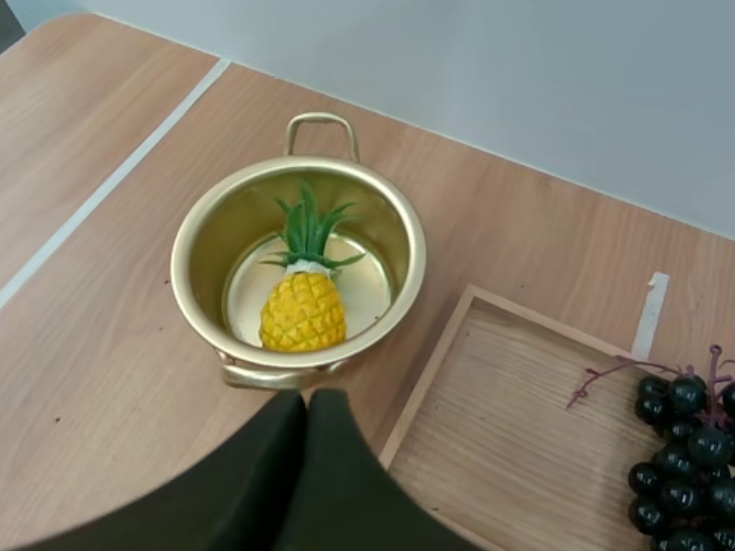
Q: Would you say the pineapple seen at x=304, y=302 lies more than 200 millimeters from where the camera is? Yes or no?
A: Yes
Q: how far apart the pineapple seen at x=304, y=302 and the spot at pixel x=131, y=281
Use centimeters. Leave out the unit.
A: 16.6
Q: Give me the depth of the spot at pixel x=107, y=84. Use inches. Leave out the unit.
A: 22.9
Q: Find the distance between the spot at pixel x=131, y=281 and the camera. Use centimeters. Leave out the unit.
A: 46.2
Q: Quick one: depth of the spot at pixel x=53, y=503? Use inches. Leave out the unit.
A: 14.8
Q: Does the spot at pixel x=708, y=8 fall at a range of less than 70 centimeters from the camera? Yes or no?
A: Yes
